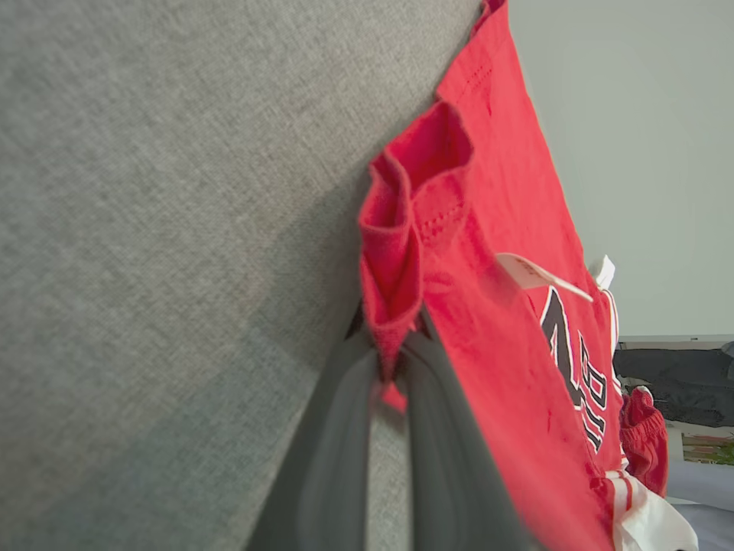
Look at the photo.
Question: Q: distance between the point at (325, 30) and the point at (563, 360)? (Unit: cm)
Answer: approx. 22.5 centimetres

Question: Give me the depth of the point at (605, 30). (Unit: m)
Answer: approx. 0.509 metres

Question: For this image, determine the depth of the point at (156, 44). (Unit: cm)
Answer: approx. 7.2 centimetres

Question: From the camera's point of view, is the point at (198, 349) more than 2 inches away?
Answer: yes

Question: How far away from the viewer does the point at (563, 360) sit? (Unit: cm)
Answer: approx. 23.3 centimetres

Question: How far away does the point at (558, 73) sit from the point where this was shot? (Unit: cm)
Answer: approx. 57.1 centimetres

